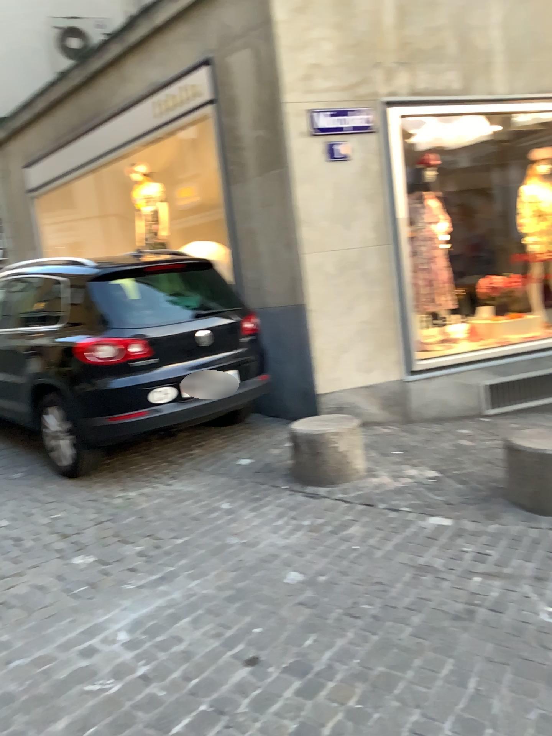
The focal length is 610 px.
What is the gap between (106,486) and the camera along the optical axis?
4387mm

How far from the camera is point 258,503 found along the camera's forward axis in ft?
12.8

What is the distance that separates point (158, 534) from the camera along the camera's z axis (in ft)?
11.5

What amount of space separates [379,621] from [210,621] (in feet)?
2.35

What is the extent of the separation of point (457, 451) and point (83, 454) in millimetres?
2846

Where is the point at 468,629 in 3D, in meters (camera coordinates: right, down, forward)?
(0.78, 1.08, 2.46)

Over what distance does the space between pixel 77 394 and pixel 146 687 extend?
261 centimetres

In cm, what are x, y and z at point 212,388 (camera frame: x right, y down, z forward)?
(-47, 22, 468)

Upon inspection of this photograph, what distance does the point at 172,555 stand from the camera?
3234 mm

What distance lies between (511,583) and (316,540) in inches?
39.9

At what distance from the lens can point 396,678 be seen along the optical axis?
2184 millimetres

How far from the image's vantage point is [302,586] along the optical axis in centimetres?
286

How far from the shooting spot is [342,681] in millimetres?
2184

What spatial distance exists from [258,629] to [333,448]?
1.72 metres

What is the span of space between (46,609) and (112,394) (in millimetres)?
1851

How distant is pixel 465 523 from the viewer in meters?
3.44

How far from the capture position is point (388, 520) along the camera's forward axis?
3.55 m

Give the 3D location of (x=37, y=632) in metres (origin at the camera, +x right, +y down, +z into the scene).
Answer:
(-1.00, 1.14, 2.57)
